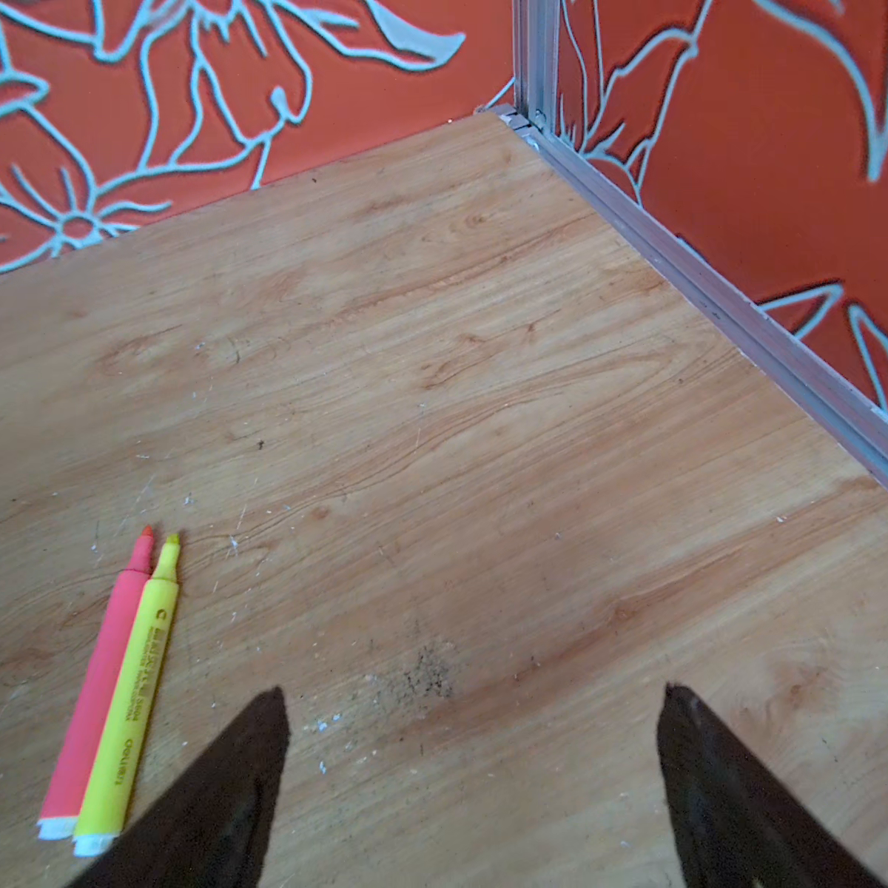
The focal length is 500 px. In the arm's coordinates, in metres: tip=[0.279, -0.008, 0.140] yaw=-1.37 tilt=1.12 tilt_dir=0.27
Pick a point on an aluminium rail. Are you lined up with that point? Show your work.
Aluminium rail: pixel (858, 415)
Going straight down, the gripper lands at: (513, 772)
Error right in the picture ≈ 0.234 m
Error up in the picture ≈ 0.185 m
Picture right, in the arm's axes = (cos(yaw), sin(yaw)) = (cos(-1.37), sin(-1.37)) = (0.199, -0.980)
Picture up, in the arm's axes = (-sin(yaw), cos(yaw)) = (0.980, 0.199)
Move = error right × picture right + error up × picture up = 0.234 × (0.199, -0.980) + 0.185 × (0.980, 0.199) = (0.228, -0.193) m
Target = tip + move = (0.279, -0.008) + (0.228, -0.193) = (0.507, -0.201) m
Length of the move = √(0.228² + (-0.193)²) = 0.299 m
Lined up (within 0.02 m)? 0.299 ≥ 0.02, so no
